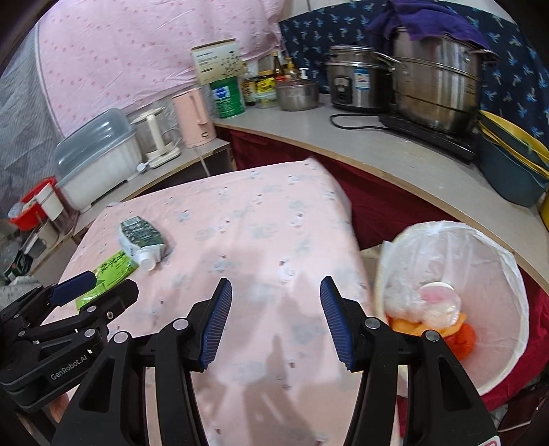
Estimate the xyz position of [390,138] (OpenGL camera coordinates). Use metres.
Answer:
(0.291, 0.234, -0.447)

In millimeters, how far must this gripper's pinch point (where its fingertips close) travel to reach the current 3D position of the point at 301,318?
103

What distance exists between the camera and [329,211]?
1.059 feet

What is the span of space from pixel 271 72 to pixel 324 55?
301 mm

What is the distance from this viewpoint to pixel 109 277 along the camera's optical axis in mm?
280

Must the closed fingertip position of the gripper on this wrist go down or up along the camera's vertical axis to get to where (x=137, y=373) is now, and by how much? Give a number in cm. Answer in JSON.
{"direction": "down", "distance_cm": 1.9}

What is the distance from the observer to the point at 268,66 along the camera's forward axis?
1012 millimetres

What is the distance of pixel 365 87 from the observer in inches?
21.52

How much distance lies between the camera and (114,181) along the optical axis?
2.106 ft

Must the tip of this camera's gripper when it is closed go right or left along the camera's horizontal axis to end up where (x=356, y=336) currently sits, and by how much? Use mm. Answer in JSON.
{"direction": "right", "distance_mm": 30}

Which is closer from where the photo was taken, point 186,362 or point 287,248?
point 186,362

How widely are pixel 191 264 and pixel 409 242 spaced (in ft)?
1.034

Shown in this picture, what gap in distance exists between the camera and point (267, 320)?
8.52 inches

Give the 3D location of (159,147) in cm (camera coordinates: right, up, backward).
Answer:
(-45.0, 32.3, -68.7)

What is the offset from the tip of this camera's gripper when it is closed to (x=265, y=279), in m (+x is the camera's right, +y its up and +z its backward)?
(-0.015, -0.024, -0.129)

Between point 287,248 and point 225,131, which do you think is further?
point 225,131

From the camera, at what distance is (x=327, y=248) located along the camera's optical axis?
0.892 feet

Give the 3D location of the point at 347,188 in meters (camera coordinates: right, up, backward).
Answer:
(0.203, 0.121, -0.575)

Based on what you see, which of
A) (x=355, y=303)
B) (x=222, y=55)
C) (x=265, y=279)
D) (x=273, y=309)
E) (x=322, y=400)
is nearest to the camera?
(x=355, y=303)

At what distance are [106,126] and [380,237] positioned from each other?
105.6 cm

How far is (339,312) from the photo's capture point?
0.284 ft

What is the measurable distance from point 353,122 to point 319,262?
0.499m

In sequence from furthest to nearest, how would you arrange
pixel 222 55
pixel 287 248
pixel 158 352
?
1. pixel 222 55
2. pixel 287 248
3. pixel 158 352

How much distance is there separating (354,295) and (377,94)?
689 millimetres

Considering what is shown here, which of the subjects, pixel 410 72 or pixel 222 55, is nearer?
pixel 410 72

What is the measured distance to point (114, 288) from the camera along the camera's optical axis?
113mm

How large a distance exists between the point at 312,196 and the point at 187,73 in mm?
952
